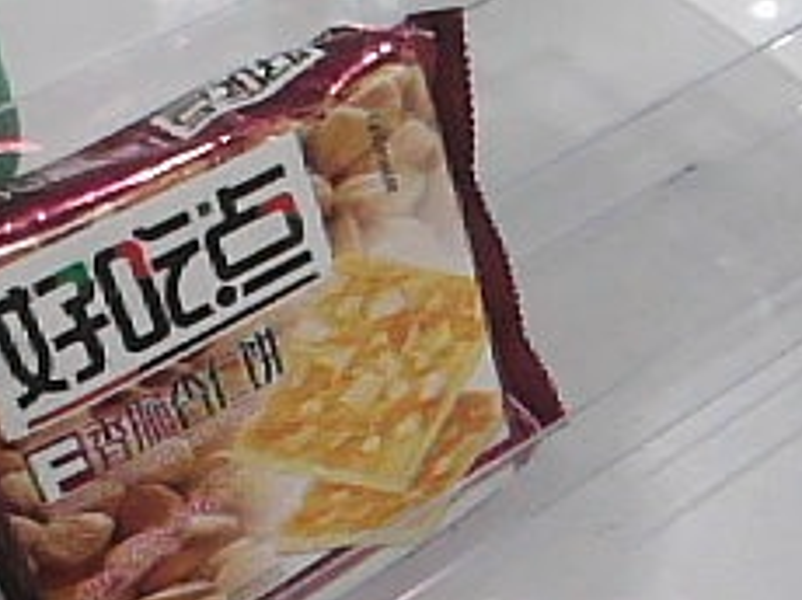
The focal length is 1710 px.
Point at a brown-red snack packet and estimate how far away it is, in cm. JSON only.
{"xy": [207, 357], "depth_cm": 35.9}
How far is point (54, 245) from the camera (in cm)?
33.3
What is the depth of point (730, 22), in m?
0.579
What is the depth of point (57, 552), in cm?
35.8
